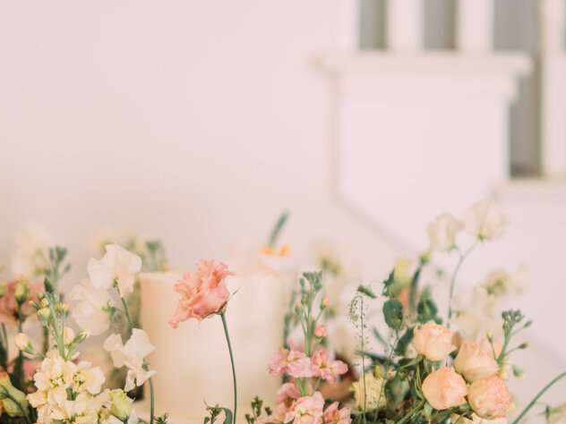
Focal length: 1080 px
the flower stem at pixel (233,368) distance from the white tiered cake at pixel (208,346): 10.7 centimetres
measured depth of the white tiered cake: 109.5 centimetres
the flower stem at pixel (233,368) depth: 99.2 centimetres
the point at (256,334) depth: 111.1 centimetres
lens-to-point at (185,379) distance: 110.1 centimetres
sensor-to-point at (250,377) distance: 111.4 centimetres
distance camera to the point at (186,411): 110.2 centimetres
